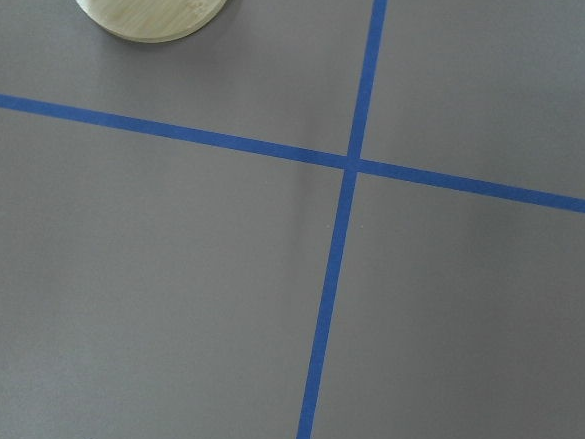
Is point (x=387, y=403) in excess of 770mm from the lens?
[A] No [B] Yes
A

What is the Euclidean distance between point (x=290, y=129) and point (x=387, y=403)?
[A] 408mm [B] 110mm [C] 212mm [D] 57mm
C

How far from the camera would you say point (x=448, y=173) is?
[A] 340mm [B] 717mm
A

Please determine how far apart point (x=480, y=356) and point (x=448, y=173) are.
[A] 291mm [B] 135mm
B

